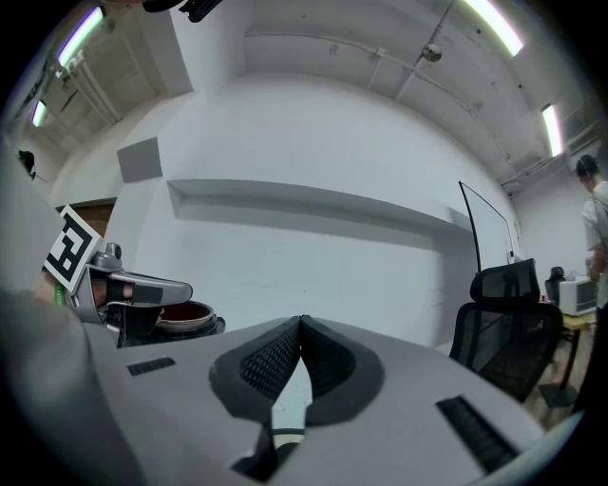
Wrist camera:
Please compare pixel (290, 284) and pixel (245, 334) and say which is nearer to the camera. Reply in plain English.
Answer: Pixel (245, 334) is closer to the camera.
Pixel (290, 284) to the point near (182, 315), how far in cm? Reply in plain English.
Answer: Straight line: 42.8 centimetres.
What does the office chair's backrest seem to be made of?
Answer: Black mesh fabric
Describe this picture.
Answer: A fisheye view shows dark gripper fingers in front of a white wall, with an office chair and a person on the right and another device with a marker on the left.
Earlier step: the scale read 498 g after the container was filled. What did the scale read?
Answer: 498 g
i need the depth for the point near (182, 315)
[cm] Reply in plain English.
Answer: Approximately 33.0 centimetres.
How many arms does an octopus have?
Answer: An octopus has eight arms.
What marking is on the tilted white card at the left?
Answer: It has a blocky black-and-white square marker pattern.
